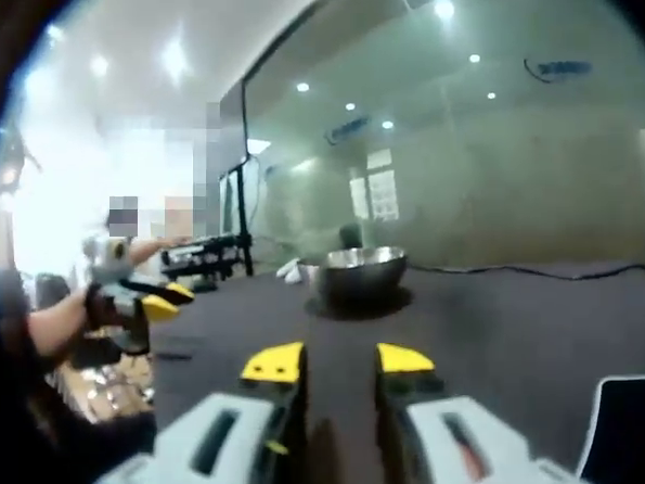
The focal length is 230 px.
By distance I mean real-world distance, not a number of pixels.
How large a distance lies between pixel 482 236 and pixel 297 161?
0.903m

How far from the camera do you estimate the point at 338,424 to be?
0.439 ft

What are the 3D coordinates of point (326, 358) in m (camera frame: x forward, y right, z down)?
(0.240, 0.003, 0.135)

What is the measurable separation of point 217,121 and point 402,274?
101.9cm

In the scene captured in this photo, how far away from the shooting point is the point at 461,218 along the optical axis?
55.4cm

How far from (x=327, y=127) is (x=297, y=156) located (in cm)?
25.1

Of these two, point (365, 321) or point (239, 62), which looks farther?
point (239, 62)

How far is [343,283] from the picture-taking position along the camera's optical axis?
322mm

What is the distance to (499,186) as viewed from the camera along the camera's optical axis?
1.459ft

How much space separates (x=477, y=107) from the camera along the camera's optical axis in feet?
1.429

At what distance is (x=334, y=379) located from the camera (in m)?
0.198

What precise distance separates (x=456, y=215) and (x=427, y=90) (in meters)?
0.405

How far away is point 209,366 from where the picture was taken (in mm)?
230

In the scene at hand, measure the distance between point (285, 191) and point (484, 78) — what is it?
41.89 inches

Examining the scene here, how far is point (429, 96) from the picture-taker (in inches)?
21.26

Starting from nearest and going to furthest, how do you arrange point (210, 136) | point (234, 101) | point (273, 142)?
point (234, 101) < point (210, 136) < point (273, 142)

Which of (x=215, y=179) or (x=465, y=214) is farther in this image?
(x=215, y=179)

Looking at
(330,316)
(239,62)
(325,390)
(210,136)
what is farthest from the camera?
(239,62)

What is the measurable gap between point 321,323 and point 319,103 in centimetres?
96.0

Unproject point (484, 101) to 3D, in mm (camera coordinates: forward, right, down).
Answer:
(413, 430, -386)

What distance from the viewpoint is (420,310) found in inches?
12.91

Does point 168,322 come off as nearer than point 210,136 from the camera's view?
Yes

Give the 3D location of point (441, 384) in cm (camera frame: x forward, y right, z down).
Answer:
(6.5, 4.4, 5.4)
